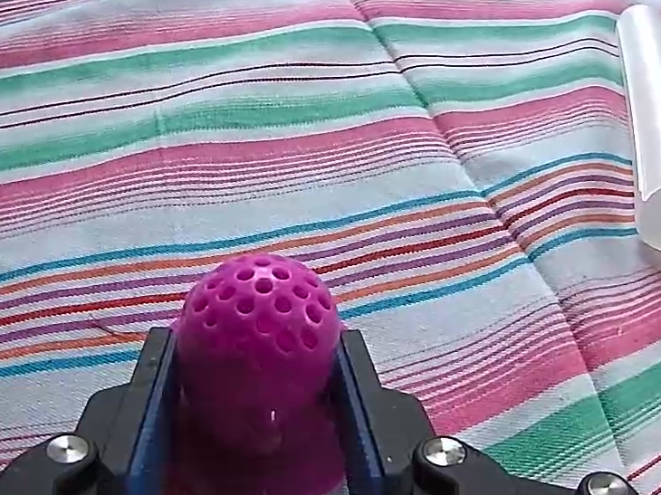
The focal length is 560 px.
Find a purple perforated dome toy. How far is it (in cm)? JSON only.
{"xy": [258, 330], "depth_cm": 9.5}
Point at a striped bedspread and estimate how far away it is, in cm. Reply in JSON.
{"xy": [379, 93], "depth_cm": 20.7}
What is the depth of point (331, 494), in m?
0.108
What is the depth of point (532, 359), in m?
0.128
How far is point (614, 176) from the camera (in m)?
0.174
